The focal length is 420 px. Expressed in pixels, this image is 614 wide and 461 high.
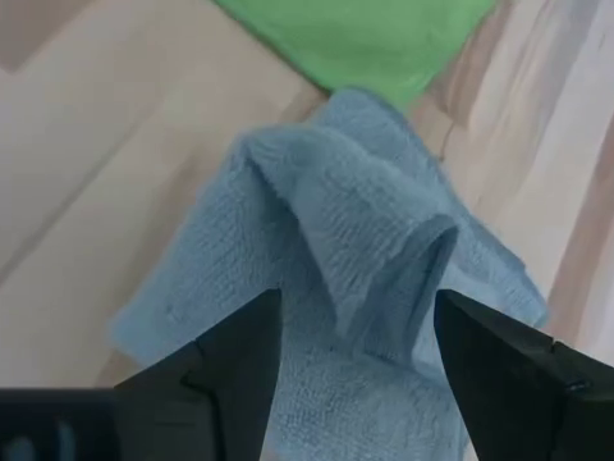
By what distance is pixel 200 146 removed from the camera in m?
0.174

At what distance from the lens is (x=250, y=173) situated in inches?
5.57

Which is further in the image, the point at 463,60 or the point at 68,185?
the point at 463,60

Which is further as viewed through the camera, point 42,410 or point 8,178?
point 8,178

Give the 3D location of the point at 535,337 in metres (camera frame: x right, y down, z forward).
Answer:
(0.042, 0.020, 0.075)

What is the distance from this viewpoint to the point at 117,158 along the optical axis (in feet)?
0.533

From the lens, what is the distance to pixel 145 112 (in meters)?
0.169

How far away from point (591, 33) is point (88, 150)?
31.9 cm

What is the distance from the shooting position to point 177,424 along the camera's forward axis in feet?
0.152

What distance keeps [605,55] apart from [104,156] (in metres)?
0.321

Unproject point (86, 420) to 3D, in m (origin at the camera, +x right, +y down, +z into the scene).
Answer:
(-0.019, 0.016, 0.036)

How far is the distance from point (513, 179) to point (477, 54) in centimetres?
7.6

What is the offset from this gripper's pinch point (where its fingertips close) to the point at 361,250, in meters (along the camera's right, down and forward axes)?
(0.003, -0.013, 0.019)

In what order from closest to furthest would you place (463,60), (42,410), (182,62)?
(42,410)
(182,62)
(463,60)

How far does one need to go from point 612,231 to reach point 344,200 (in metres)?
0.219

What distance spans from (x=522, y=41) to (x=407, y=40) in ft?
0.295

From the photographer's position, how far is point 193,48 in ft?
0.589

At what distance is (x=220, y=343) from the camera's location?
74 millimetres

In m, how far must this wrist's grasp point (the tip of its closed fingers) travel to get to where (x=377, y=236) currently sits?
0.025

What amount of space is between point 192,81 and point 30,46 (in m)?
0.059

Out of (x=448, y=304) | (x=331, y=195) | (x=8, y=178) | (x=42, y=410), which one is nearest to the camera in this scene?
(x=42, y=410)

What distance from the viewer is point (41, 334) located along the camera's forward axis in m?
0.145

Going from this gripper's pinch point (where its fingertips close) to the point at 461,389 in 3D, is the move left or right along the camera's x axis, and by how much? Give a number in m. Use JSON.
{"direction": "right", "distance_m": 0.019}

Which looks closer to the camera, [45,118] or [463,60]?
[45,118]

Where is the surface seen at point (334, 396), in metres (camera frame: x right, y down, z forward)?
(0.011, 0.065, 0.162)

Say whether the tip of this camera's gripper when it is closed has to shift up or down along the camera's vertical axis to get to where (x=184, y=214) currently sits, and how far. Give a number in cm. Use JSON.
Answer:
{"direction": "up", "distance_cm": 2.5}

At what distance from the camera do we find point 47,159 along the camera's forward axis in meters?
0.154
